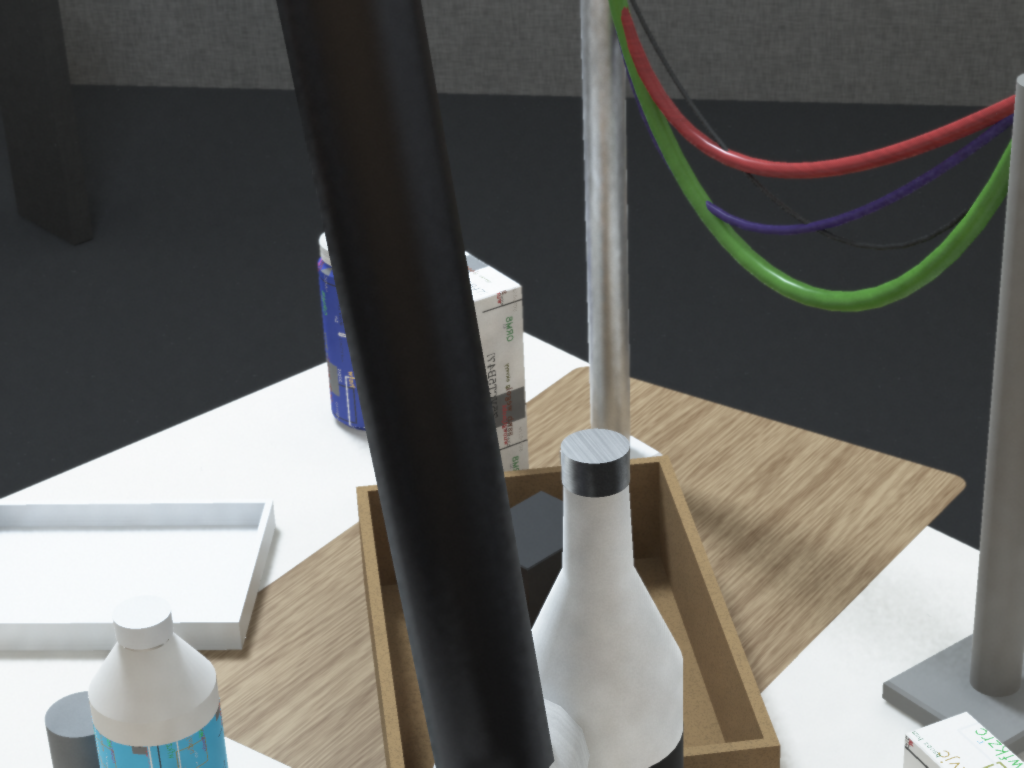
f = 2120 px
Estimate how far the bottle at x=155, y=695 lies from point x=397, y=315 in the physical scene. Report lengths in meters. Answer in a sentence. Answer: The distance is about 0.37m.
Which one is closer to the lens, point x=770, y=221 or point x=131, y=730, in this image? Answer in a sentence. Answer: Point x=131, y=730 is closer to the camera.
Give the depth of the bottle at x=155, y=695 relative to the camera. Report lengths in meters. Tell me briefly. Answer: Close to 1.08m.
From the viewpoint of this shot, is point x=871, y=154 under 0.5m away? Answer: no
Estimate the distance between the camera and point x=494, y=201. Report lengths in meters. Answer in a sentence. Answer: The camera is 3.84m from point x=494, y=201.
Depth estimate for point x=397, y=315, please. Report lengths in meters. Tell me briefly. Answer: 0.79m from the camera.
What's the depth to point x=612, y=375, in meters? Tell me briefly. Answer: 1.43m or so.
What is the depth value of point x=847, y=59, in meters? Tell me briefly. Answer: About 4.16m from the camera.
